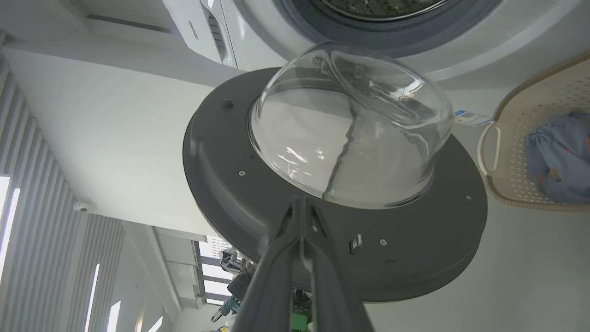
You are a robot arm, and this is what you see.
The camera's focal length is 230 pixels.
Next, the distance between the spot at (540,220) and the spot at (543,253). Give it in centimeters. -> That's roughly 6.3 cm.
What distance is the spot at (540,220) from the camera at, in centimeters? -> About 42.6 cm from the camera.
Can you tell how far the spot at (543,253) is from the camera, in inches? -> About 16.2 in from the camera.
